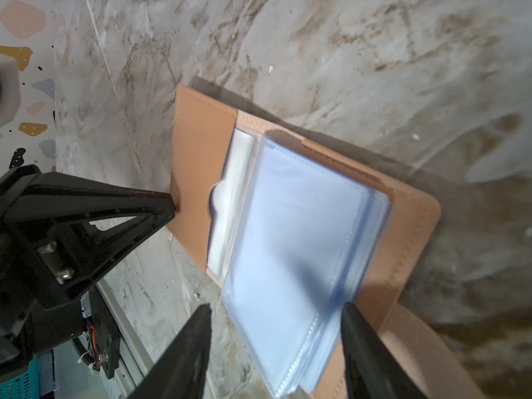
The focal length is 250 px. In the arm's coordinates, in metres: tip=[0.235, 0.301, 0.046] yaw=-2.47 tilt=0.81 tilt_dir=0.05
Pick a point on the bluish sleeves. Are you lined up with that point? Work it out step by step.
Bluish sleeves: pixel (294, 231)
Where the gripper would land if it went straight down: (305, 298)
Gap right in the image ≈ -0.007 m
Gap up in the image ≈ 0.027 m
Image right, in the arm's axes = (cos(yaw), sin(yaw)) = (cos(-2.47), sin(-2.47)) = (-0.783, -0.622)
Image up, in the arm's axes = (-sin(yaw), cos(yaw)) = (0.622, -0.783)
Move = gap right × image right + gap up × image up = -0.007 × (-0.783, -0.622) + 0.027 × (0.622, -0.783) = (0.022, -0.017) m
Goal = tip + move = (0.235, 0.301) + (0.022, -0.017) = (0.257, 0.284) m
Length of the move = √(0.022² + (-0.017)²) = 0.028 m
Lined up (within 0.02 m)? 0.028 ≥ 0.02, so no
